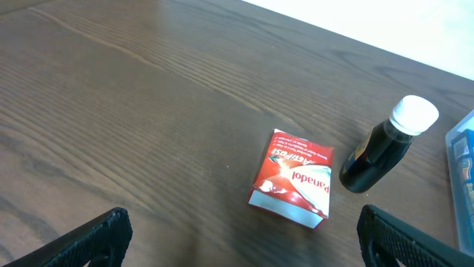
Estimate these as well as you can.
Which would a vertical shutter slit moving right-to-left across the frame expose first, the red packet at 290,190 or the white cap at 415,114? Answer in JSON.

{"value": "the white cap"}

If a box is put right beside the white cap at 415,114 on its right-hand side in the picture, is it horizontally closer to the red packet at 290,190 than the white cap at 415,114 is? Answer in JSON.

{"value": "no"}

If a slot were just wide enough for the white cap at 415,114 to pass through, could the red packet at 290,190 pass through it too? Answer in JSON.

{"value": "no"}

